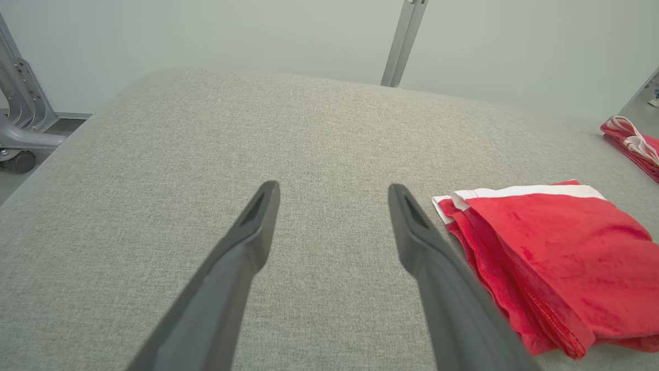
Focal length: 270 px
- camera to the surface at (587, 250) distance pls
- 211 millimetres.
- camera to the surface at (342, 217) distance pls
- 244 millimetres.
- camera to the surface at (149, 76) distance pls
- 405 millimetres.
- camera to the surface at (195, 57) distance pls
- 658 millimetres.
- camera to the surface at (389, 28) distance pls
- 668 millimetres.
